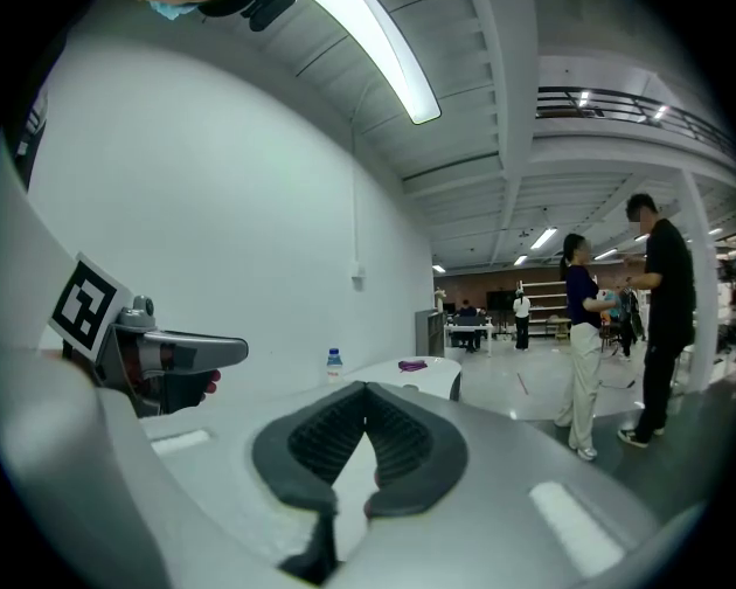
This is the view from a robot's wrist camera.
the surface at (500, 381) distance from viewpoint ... 2.3 m
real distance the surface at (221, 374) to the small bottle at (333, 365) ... 0.4 m
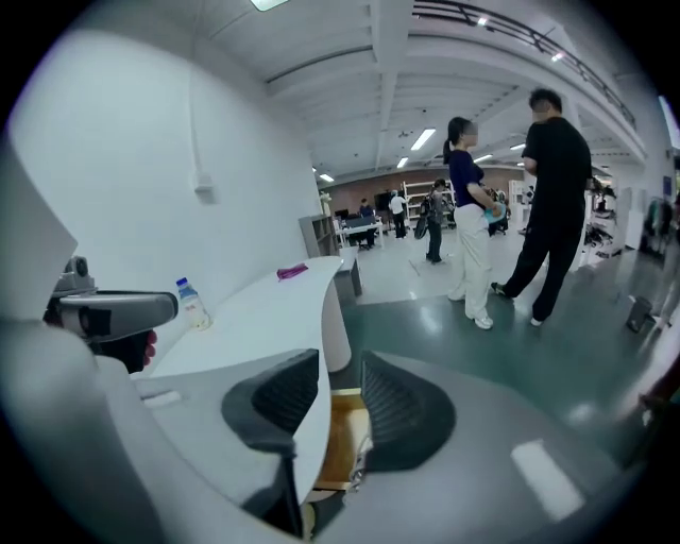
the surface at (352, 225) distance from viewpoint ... 4.5 m
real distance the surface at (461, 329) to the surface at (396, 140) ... 4.2 m
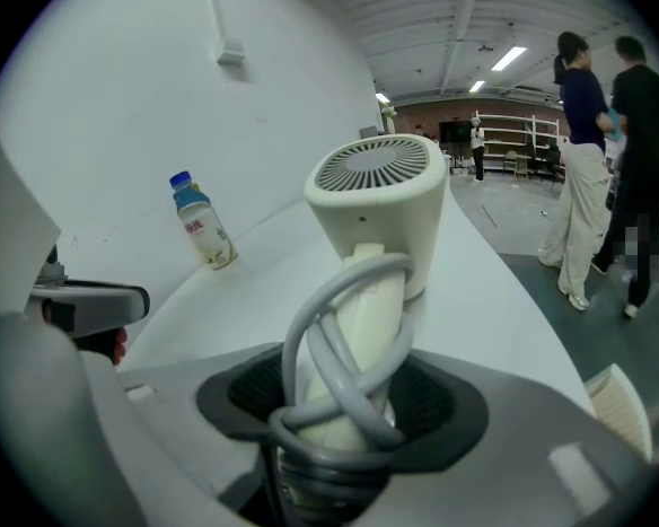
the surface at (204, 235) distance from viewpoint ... 0.3 m
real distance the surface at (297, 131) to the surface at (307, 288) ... 0.7 m
